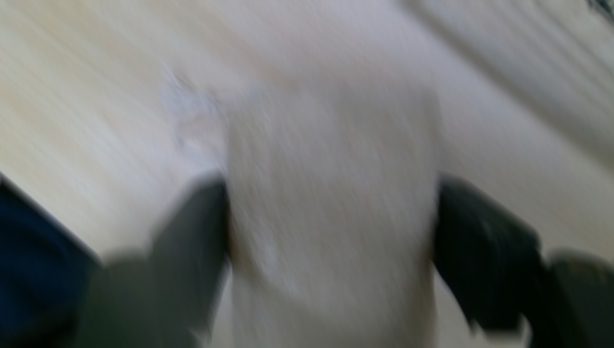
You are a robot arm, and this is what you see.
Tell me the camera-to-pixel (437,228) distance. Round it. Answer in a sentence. Pixel (437,228) has a depth from the camera of 9 cm.
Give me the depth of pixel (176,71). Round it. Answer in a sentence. Looking through the camera, pixel (176,71) is about 14 cm away.
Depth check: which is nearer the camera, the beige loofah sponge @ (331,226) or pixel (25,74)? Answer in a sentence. In the comparison between the beige loofah sponge @ (331,226) and pixel (25,74), the closer to the camera is the beige loofah sponge @ (331,226).
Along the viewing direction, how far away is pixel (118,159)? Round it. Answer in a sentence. In this image, the depth of pixel (118,159) is roughly 16 cm.
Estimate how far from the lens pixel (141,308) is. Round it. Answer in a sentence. The estimated depth of pixel (141,308) from the camera is 6 cm.
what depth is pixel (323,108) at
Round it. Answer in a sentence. Seen from the camera, pixel (323,108) lies at a depth of 8 cm.
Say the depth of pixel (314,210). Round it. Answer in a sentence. The distance between the lens and pixel (314,210) is 8 cm.
